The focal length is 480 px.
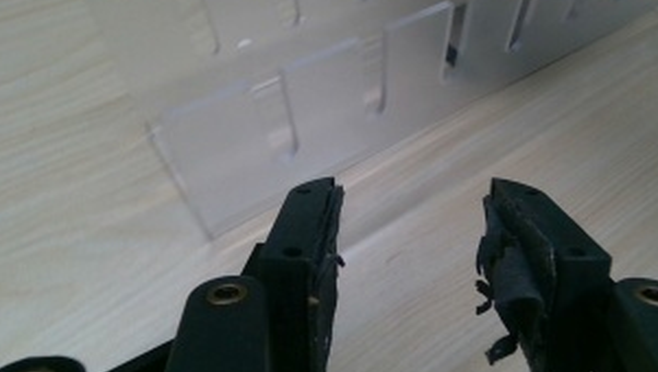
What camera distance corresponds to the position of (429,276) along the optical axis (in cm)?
18.0

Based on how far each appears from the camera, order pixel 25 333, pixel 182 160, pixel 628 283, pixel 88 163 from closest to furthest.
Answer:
pixel 628 283 < pixel 182 160 < pixel 25 333 < pixel 88 163

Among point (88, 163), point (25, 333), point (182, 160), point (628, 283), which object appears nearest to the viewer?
point (628, 283)

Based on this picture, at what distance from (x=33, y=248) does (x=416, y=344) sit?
0.148 m

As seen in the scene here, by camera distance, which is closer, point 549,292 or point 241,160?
point 549,292

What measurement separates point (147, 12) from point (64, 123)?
0.077 meters

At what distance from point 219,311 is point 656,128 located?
0.242m

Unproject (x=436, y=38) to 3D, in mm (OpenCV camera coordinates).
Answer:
(40, -55, 175)

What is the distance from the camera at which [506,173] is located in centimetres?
20.8

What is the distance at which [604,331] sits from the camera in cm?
7.0

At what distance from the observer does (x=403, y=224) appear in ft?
0.635

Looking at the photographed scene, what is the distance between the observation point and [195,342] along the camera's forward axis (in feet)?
0.209

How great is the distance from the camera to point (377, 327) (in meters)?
0.169

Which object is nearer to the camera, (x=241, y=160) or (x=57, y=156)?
(x=241, y=160)

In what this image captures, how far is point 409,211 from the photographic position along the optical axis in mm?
197

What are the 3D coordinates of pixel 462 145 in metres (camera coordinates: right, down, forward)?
(0.063, -0.019, 0.217)

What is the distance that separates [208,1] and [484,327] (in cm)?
16.4

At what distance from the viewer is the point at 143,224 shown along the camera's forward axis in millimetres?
195

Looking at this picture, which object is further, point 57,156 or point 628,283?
point 57,156

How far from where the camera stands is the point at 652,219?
19.3 cm

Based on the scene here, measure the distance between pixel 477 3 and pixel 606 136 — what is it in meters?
0.102

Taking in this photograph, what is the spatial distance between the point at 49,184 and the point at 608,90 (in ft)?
0.886

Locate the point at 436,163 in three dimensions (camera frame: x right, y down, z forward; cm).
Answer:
(4.9, -1.0, 21.2)
